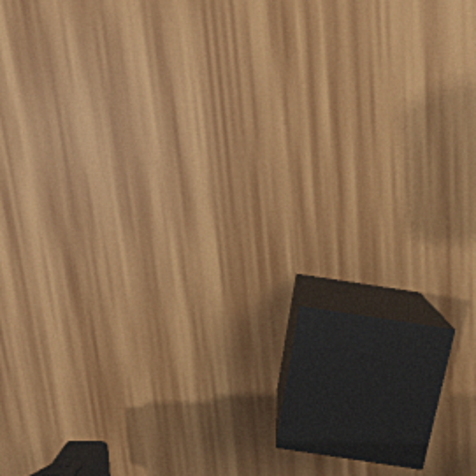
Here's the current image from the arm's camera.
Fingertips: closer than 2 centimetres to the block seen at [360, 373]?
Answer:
No
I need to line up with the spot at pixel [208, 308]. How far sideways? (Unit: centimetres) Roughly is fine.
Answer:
Left: 3 centimetres
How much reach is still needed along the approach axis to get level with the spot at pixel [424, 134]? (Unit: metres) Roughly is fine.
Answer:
0.02 metres
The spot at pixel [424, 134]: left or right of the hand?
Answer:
Right
